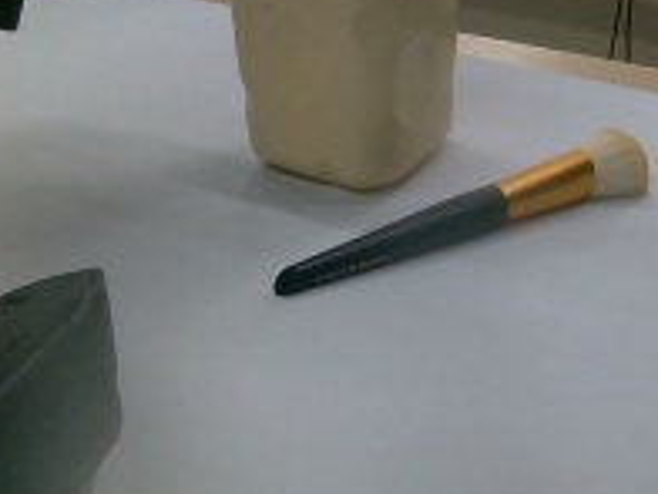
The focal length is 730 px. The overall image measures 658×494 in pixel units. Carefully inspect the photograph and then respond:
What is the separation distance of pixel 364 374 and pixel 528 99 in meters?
0.236

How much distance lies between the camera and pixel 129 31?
55.1 cm

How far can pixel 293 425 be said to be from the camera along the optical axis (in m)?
0.221

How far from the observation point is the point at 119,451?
218mm

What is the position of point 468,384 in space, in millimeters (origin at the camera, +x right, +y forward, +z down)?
(44, 227, 43)

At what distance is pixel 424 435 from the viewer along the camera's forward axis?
213 millimetres

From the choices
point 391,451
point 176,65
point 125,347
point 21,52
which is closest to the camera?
point 391,451

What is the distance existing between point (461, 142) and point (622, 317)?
0.147 m

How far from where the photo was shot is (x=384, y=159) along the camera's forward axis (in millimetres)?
319

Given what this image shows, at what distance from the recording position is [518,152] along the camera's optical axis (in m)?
0.354

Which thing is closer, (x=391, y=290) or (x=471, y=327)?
(x=471, y=327)

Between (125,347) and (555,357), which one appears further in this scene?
(125,347)

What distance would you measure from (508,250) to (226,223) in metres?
0.119

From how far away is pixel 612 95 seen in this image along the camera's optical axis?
1.319 ft

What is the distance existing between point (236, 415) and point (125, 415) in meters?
0.034

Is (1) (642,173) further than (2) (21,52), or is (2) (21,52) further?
(2) (21,52)

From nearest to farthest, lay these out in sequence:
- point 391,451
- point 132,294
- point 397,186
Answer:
1. point 391,451
2. point 132,294
3. point 397,186

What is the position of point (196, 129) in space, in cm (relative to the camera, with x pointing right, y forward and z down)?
(-7.0, 40.0, -6.3)

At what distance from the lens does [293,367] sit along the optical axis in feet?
0.790

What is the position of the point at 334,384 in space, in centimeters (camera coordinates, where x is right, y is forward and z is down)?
(0.2, 23.2, 4.4)

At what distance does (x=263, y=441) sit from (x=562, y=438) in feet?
0.285

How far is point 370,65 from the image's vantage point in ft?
0.956

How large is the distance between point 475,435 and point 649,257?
0.116 meters
